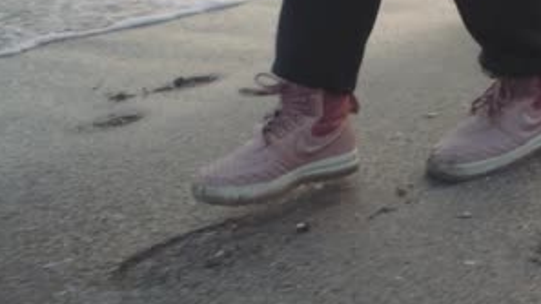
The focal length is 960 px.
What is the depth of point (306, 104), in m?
1.412
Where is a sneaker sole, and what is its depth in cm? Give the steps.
Pixel: (279, 184)
Opposite edges: (195, 199), (357, 162)
Size in the image = √((357 - 195)² + (199 - 162)²) = 166 px
Real size ≈ 23.9 cm
Distance from the camera = focal length · real size / size in the image = 960 · 23.9 / 166 = 138.2 cm
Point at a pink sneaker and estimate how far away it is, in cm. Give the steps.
Pixel: (285, 146)
Opposite edges: (201, 201), (356, 101)
Size in the image = √((356 - 201)² + (201 - 101)²) = 184 px
Real size ≈ 26.8 cm
Distance from the camera = focal length · real size / size in the image = 960 · 26.8 / 184 = 139.8 cm
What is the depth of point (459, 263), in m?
1.216
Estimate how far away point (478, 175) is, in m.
1.439
